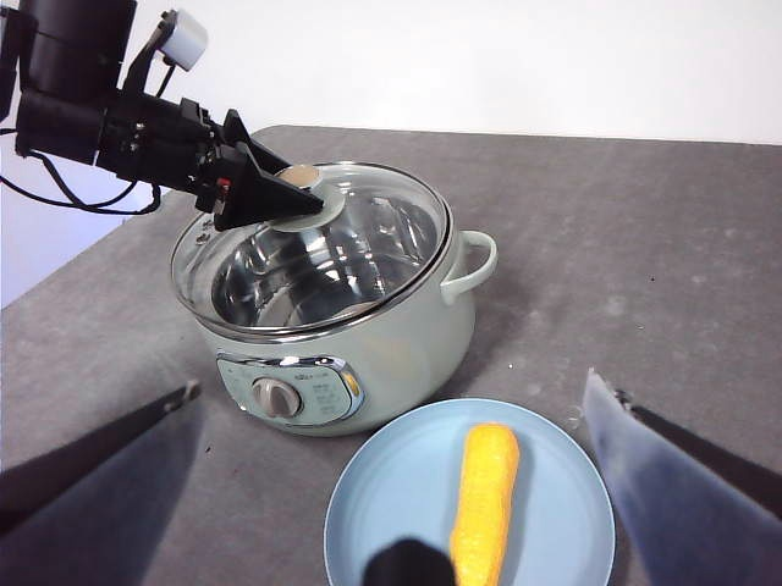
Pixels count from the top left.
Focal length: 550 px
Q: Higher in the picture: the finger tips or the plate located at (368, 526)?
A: The finger tips.
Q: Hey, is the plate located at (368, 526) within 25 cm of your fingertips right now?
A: Nope.
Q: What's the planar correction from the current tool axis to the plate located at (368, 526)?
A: Left 2.3 cm, down 23.9 cm.
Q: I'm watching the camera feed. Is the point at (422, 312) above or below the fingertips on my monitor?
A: Above.
